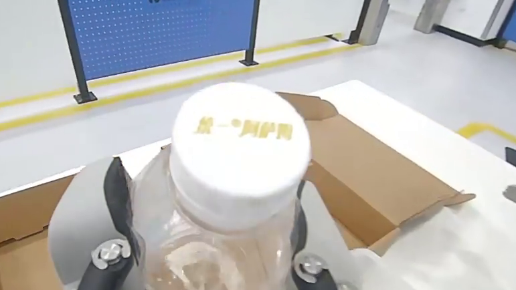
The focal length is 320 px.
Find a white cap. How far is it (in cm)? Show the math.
Pixel: (241, 149)
Edge pixels: (170, 151), (308, 163)
Apparent size = √((308 - 170)² + (163 - 151)²) = 139 px
Actual size ≈ 3.6 cm
Distance from the camera = focal length · actual size / apparent size = 320 · 3.6 / 139 = 8.3 cm
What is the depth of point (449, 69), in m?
3.18
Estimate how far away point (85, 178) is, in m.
0.11
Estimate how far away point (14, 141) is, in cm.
188.8
